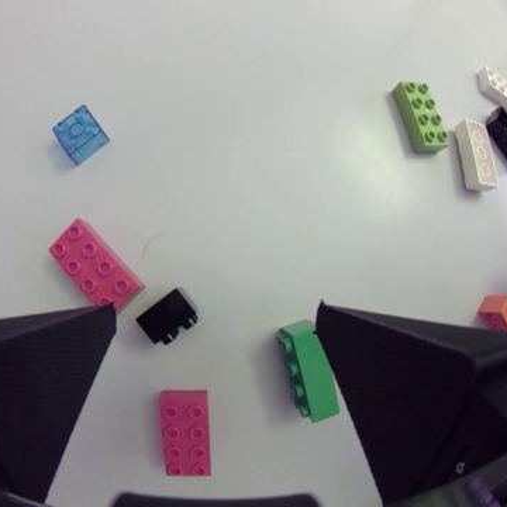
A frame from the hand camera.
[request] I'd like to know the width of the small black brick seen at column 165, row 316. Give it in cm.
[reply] Roughly 2.1 centimeters
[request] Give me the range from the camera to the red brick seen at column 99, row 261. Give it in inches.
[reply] Roughly 7.6 inches
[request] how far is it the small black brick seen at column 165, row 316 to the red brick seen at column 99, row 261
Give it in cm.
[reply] Roughly 5.6 centimeters
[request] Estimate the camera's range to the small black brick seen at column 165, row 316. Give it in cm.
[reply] Roughly 17.7 centimeters
